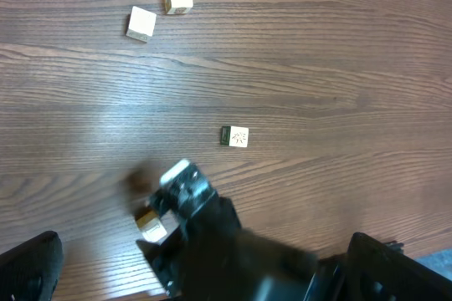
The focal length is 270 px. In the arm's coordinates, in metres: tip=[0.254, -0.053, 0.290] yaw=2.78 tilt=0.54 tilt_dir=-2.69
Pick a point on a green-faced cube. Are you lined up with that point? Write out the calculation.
Green-faced cube: pixel (235, 134)
Where the gripper would land: (116, 159)
Gap right in the image ≈ 0.167 m
Gap up in the image ≈ 0.036 m
Image right, in the arm's axes = (cos(yaw), sin(yaw)) = (cos(2.78), sin(2.78)) = (-0.935, 0.354)
Image up, in the arm's axes = (-sin(yaw), cos(yaw)) = (-0.354, -0.935)
Move = gap right * image right + gap up * image up = 0.167 * (-0.935, 0.354) + 0.036 * (-0.354, -0.935) = (-0.169, 0.025) m
Goal = tip + move = (0.254, -0.053) + (-0.169, 0.025) = (0.085, -0.028) m
Length of the move = sqrt((-0.169)^2 + 0.025^2) = 0.171 m
Lined up (within 0.02 m)? 0.171 >= 0.02, so no
